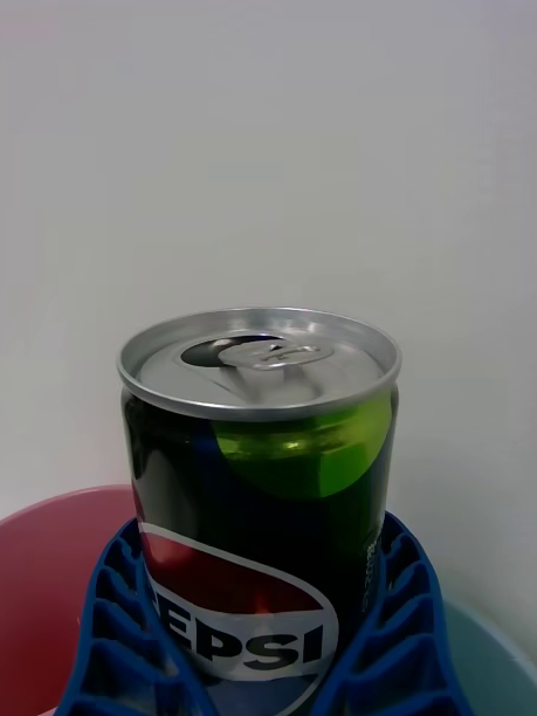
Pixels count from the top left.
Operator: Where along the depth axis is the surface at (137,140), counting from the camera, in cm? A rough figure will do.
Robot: 23 cm.
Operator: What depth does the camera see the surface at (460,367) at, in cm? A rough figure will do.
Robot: 19 cm.
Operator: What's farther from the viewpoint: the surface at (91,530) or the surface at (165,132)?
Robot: The surface at (91,530).
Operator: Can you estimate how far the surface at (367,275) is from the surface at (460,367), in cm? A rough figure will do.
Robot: 5 cm.
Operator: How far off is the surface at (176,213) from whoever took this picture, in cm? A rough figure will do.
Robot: 23 cm.
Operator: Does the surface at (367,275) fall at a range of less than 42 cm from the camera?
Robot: Yes.
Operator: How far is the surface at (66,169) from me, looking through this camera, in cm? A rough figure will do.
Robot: 27 cm.
